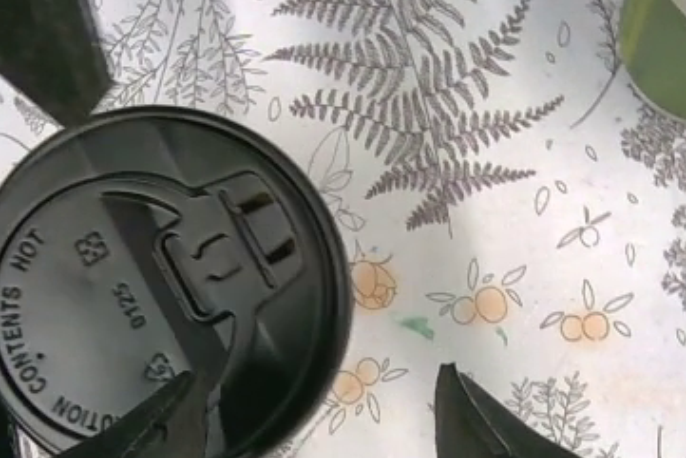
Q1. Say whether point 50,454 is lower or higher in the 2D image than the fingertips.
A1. Point 50,454 is lower in the 2D image.

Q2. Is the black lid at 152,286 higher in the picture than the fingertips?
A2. Yes.

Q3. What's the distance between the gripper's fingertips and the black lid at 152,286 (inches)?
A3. Around 1.8 inches, I'd say.

